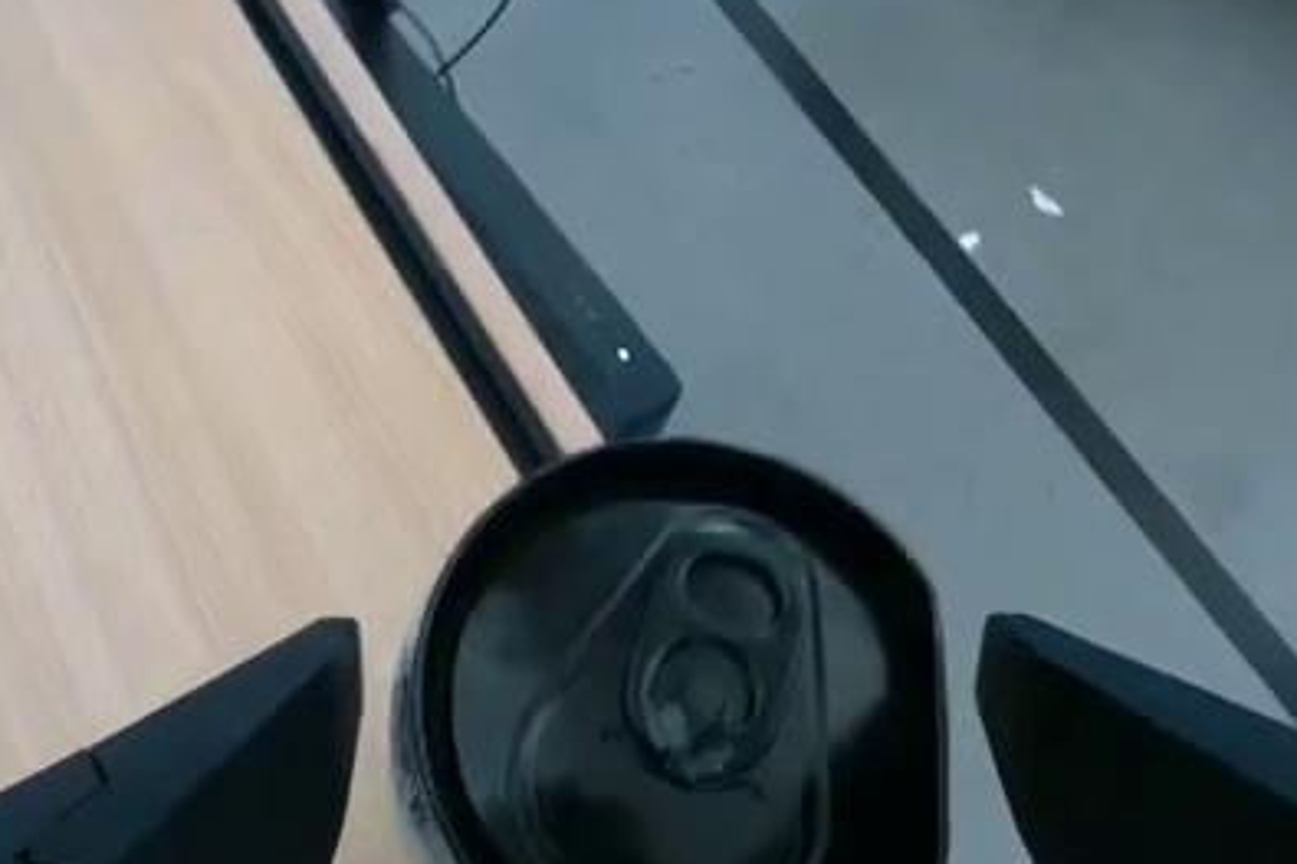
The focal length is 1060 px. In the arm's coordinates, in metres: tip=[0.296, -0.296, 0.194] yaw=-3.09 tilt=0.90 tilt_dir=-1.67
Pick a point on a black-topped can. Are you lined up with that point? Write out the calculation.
Black-topped can: at (671, 721)
Spot straight below the gripper: (684, 652)
Gap right in the image ≈ -0.002 m
Gap up in the image ≈ -0.008 m
Image right, in the arm's axes = (cos(yaw), sin(yaw)) = (cos(-3.09), sin(-3.09)) = (-0.999, -0.052)
Image up, in the arm's axes = (-sin(yaw), cos(yaw)) = (0.052, -0.999)
Move = gap right · image right + gap up · image up = -0.002 · (-0.999, -0.052) + (-0.008) · (0.052, -0.999) = (0.002, 0.008) m
Goal = tip + move = (0.296, -0.296) + (0.002, 0.008) = (0.298, -0.288) m
Length of the move = √(0.002² + 0.008²) = 0.008 m
Lined up (within 0.02 m)? 0.008 < 0.02, so yes
